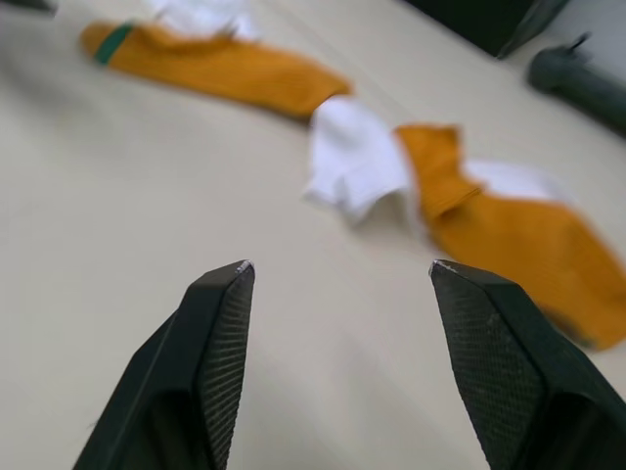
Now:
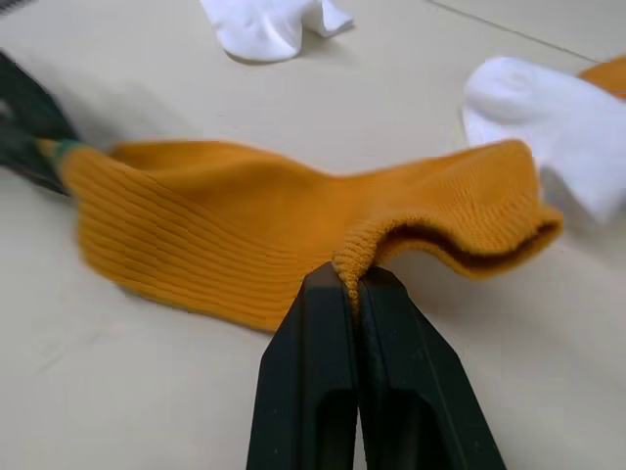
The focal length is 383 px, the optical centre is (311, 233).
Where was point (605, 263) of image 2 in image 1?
[372, 241]
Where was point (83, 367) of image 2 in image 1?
out of view
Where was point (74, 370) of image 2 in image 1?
out of view
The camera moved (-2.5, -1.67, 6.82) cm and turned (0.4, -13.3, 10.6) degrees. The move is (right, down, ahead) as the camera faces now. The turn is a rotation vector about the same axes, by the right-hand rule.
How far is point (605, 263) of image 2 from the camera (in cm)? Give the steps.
In image 1: (372, 241)
Lens distortion: too large to triangulate
Depth: about 14.1 cm
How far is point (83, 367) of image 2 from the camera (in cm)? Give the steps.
In image 1: out of view, so can't triangulate
Depth: about 12.4 cm
